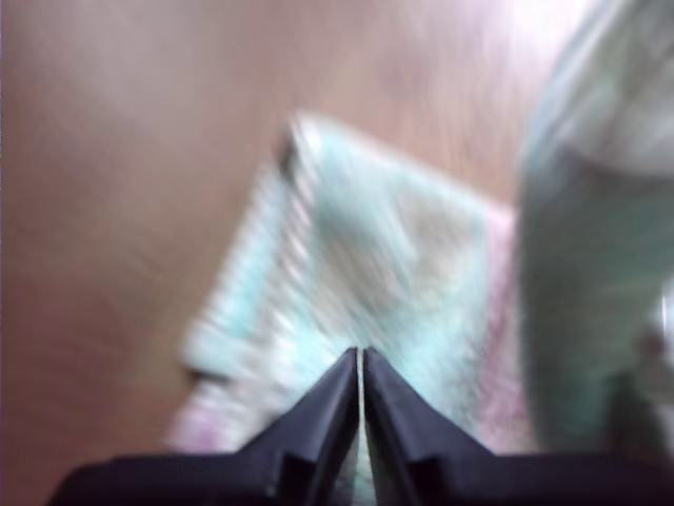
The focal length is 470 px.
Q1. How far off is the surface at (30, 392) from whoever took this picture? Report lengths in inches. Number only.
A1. 5.0

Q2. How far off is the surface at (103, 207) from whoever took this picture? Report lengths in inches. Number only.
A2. 6.0

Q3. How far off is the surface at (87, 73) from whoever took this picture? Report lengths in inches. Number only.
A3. 6.6

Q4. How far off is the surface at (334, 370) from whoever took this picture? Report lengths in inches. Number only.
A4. 4.5

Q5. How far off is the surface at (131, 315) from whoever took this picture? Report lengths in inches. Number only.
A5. 5.6

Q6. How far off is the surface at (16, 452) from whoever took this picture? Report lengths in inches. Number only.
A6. 4.7

